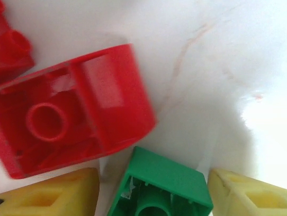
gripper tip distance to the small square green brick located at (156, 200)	2.3 cm
